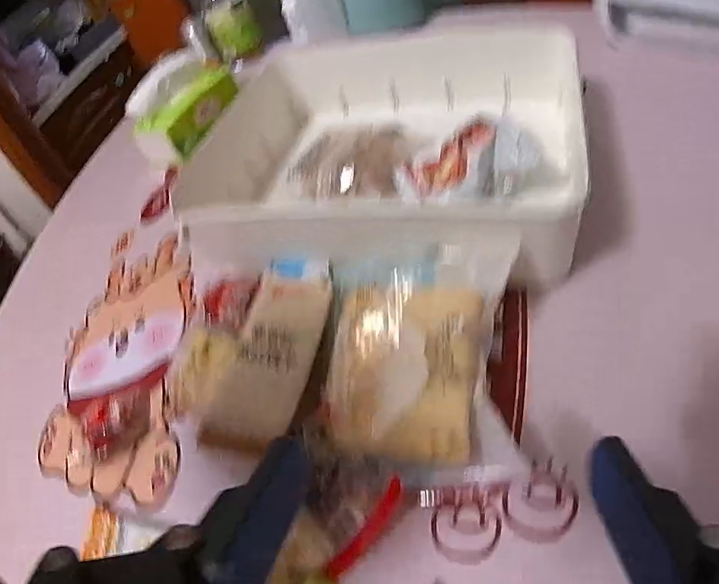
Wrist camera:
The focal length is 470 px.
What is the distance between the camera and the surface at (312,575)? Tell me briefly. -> Relative to the camera, the surface at (312,575) sits at a depth of 22.9 centimeters.
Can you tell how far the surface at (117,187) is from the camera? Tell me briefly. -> The distance from the camera to the surface at (117,187) is 60.6 centimeters.
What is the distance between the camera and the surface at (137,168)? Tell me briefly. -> From the lens, the surface at (137,168) is about 61.4 centimeters away.
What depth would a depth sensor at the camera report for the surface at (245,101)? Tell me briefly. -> The surface at (245,101) is at a depth of 43.1 centimeters.
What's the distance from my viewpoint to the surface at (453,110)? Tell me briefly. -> The depth of the surface at (453,110) is 44.9 centimeters.
